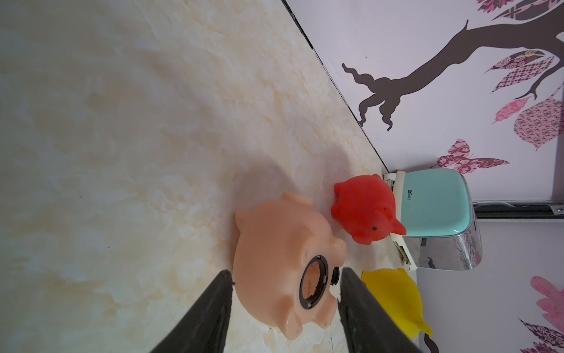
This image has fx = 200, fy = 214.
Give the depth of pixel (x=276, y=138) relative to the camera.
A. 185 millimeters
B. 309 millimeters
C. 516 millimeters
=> B
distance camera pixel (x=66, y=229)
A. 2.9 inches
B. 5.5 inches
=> B
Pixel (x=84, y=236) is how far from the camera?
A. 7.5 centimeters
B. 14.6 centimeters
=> B
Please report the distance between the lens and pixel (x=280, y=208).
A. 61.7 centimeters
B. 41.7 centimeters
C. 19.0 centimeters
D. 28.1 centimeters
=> C
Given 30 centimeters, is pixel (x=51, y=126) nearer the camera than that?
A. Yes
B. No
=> A
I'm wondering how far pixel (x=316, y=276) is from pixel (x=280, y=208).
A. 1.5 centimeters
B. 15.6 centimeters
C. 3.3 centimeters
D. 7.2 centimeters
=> D
